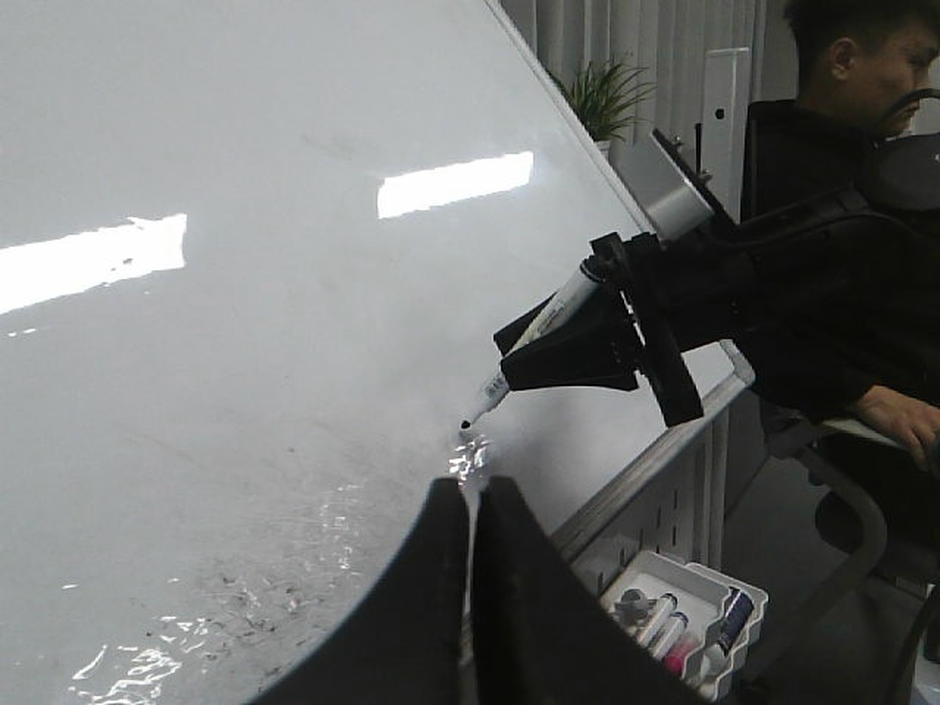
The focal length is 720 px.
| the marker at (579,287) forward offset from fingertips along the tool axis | 11.2 in |
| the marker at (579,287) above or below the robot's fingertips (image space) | above |
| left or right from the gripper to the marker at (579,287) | right |
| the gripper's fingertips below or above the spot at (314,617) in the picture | above |
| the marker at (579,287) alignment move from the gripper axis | right by 2.5 in / down by 2.0 in |
